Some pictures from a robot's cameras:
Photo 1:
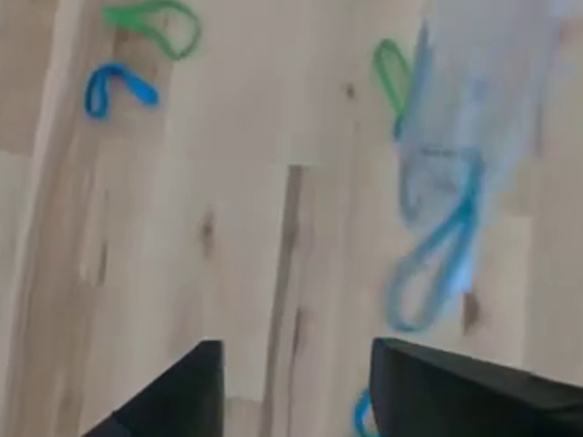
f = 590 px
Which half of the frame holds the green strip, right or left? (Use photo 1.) left
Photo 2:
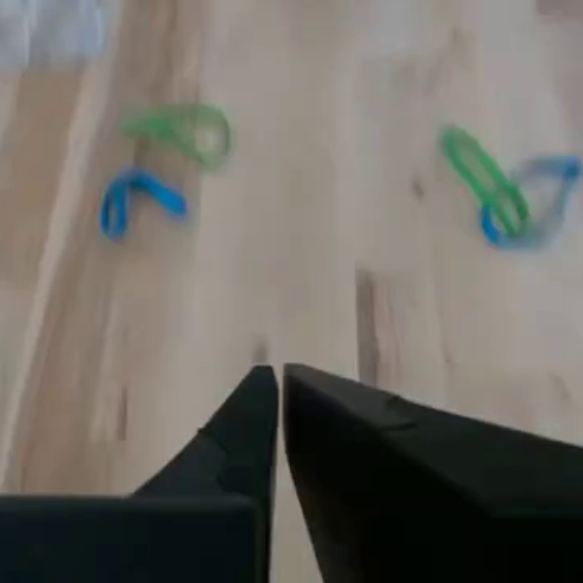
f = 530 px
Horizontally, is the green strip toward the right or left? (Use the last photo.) right
